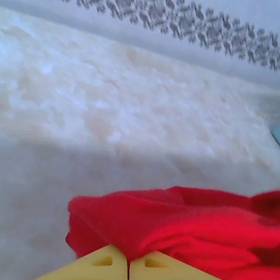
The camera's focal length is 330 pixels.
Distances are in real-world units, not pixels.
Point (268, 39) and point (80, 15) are 358 mm apart.
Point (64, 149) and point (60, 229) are 100 mm apart.
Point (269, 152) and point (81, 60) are 348 mm apart.
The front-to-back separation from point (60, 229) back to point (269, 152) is 246 mm.
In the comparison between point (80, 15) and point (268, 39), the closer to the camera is point (80, 15).
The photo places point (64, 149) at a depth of 381 mm.
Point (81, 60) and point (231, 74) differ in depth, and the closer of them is point (81, 60).
